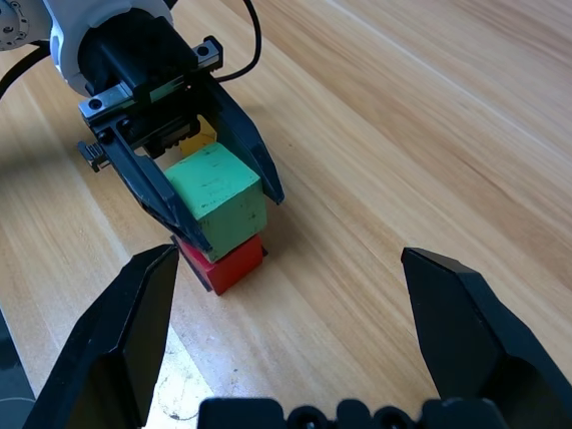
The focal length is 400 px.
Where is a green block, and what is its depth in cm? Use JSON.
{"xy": [217, 196], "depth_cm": 19.9}
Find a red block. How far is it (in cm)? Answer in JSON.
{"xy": [236, 267], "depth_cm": 25.3}
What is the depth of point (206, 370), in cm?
24.0
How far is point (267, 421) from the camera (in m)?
0.061
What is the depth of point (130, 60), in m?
0.191
